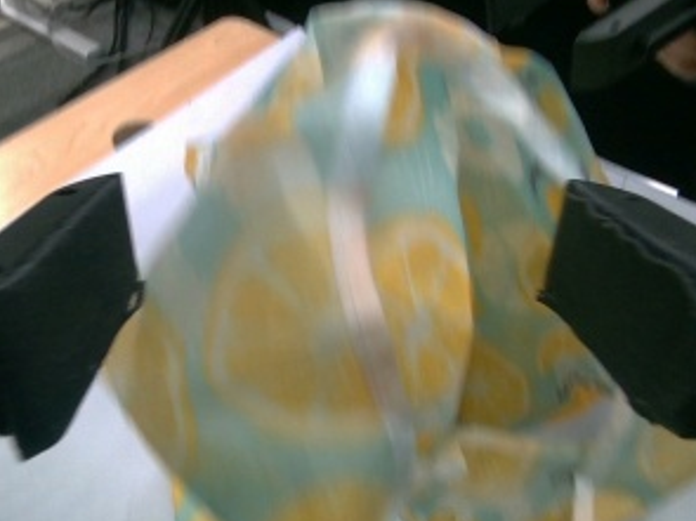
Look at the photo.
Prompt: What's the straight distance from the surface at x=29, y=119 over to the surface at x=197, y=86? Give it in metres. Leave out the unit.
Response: 1.08

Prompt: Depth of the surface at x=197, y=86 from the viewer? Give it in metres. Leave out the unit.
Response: 0.53

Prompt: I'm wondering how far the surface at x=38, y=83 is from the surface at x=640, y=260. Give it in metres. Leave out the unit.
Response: 1.72

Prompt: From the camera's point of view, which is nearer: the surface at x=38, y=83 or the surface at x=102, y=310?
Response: surface at x=102, y=310

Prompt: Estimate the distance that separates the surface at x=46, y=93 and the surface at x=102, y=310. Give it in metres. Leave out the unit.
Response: 1.63

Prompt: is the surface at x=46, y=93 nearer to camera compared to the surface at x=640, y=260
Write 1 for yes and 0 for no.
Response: 0

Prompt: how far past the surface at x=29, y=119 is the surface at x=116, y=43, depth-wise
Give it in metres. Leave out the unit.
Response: 0.25

